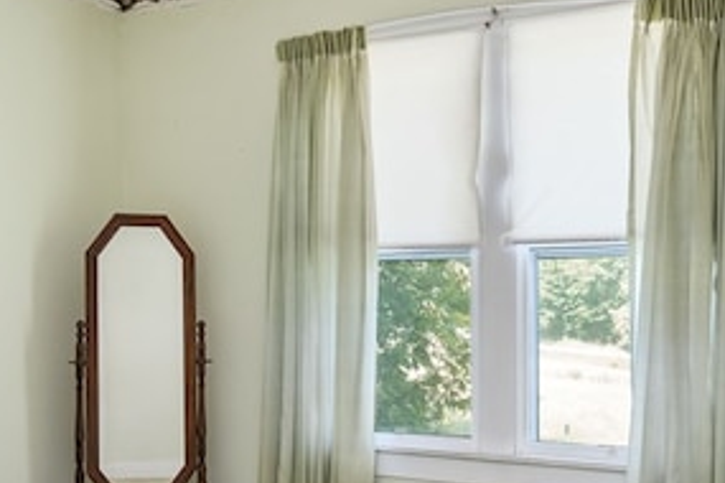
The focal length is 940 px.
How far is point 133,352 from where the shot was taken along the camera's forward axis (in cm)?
431

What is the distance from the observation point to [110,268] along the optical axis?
4324mm

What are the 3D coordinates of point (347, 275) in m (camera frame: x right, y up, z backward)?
(-0.07, -0.16, -4.18)

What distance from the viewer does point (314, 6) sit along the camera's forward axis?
448cm

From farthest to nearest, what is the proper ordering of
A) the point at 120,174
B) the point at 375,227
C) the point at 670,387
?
the point at 120,174 > the point at 375,227 > the point at 670,387

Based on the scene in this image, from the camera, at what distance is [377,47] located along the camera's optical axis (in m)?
4.29

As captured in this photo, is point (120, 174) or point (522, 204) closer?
point (522, 204)

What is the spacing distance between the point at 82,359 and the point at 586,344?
7.18 ft

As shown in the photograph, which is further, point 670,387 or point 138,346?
point 138,346

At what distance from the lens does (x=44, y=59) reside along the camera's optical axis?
451cm

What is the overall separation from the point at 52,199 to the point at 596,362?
2627 mm

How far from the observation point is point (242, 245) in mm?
4579

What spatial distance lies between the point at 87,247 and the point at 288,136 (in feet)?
3.84

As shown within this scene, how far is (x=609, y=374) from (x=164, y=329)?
6.63ft

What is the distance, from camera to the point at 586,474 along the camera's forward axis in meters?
3.74

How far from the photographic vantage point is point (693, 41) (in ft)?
11.9

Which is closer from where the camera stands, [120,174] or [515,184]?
[515,184]

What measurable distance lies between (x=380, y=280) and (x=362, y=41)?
3.52 ft

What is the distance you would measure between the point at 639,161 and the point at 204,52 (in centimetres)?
224

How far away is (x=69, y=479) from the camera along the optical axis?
4.44m

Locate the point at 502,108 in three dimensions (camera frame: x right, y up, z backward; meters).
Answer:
(0.58, 0.55, -4.01)

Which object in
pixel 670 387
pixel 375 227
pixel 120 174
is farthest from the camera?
pixel 120 174

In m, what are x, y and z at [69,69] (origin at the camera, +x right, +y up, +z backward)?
(-1.44, 0.84, -4.66)
